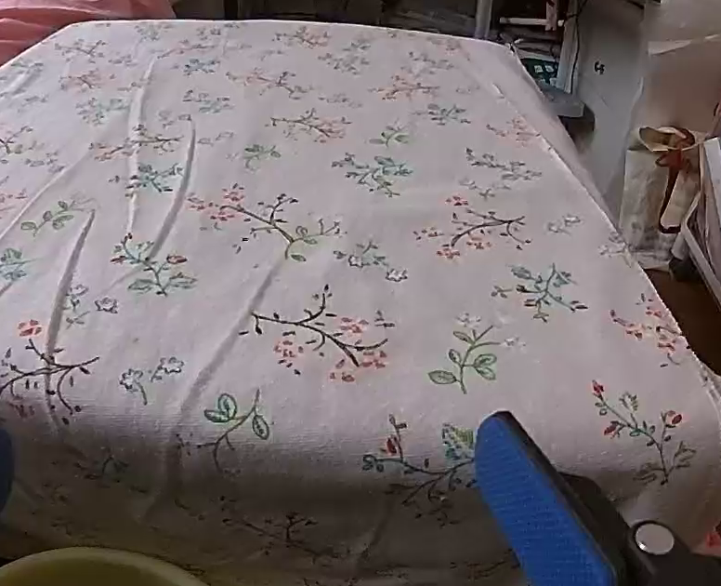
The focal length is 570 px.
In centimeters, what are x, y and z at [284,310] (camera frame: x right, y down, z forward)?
(-3.0, 0.7, 22.5)

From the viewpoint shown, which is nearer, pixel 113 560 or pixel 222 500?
pixel 222 500

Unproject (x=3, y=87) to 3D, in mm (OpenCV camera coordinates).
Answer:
(-303, -179, 401)

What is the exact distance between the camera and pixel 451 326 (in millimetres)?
225

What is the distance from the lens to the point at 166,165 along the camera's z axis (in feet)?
1.03

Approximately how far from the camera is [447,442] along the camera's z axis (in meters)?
0.18

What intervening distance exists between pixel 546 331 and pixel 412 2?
1.50 meters

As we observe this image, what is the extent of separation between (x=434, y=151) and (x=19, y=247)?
247 millimetres

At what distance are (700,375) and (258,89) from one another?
356 mm

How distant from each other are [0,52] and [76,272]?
0.40 metres

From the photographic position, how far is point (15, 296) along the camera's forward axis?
21.3 cm

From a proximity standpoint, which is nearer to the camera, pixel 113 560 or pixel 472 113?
pixel 113 560

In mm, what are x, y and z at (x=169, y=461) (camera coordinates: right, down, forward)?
(-65, 61, 188)

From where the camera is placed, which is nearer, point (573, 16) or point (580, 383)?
point (580, 383)

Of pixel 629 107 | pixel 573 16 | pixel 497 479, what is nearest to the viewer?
pixel 497 479

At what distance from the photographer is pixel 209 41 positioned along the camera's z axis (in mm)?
497

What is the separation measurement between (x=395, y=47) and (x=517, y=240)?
312 mm

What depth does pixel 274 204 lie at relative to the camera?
0.29 meters

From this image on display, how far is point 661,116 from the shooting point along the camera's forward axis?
87.4cm

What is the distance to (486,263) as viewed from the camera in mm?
260

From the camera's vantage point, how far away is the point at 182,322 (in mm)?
214

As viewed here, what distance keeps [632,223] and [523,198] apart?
0.80 metres

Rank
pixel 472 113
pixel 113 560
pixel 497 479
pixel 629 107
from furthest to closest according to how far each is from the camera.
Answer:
pixel 629 107 → pixel 472 113 → pixel 113 560 → pixel 497 479
